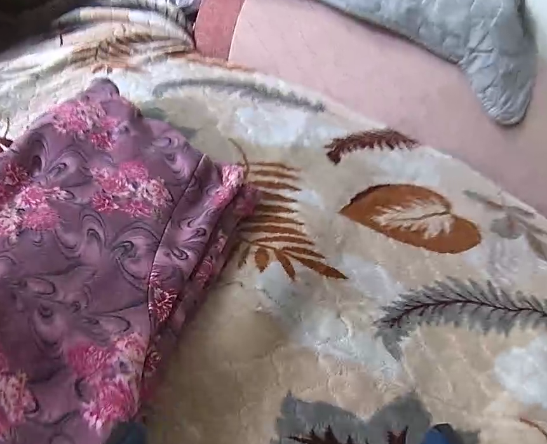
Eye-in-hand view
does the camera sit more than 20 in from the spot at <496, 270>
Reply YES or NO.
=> NO
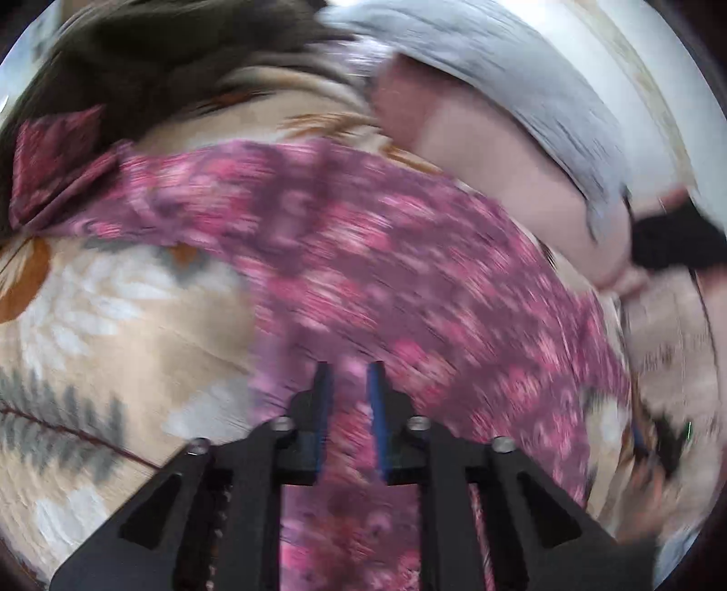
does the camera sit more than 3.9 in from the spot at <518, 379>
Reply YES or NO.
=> YES
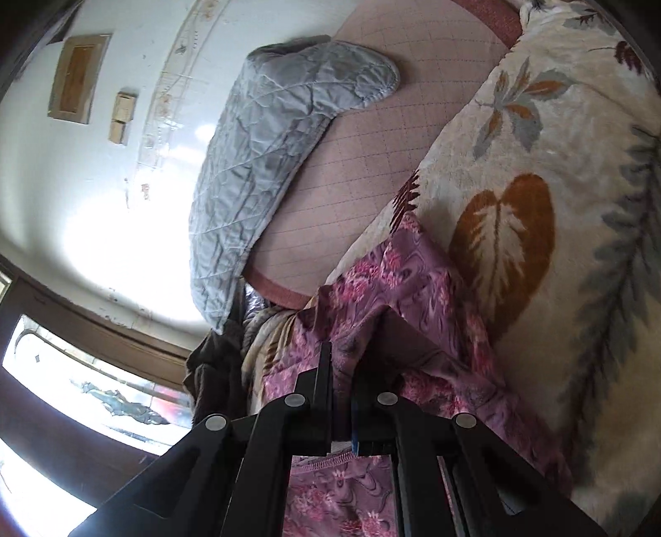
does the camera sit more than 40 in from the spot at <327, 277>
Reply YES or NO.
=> NO
